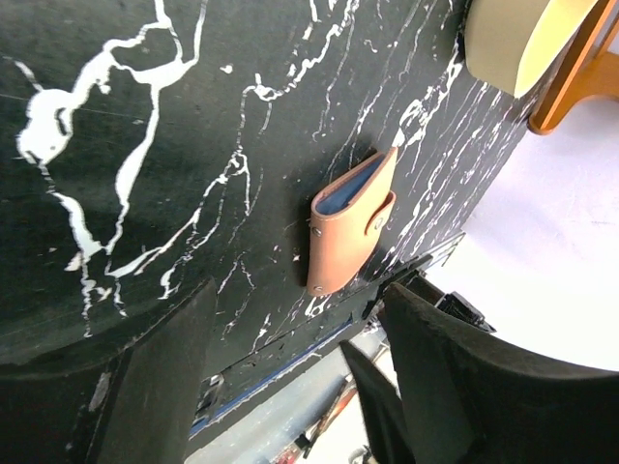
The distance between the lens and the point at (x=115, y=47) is 0.097 metres.
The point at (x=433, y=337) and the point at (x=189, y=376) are 0.068 metres apart.
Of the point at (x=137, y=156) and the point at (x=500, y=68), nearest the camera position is the point at (x=137, y=156).
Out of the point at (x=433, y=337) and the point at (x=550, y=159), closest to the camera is the point at (x=433, y=337).
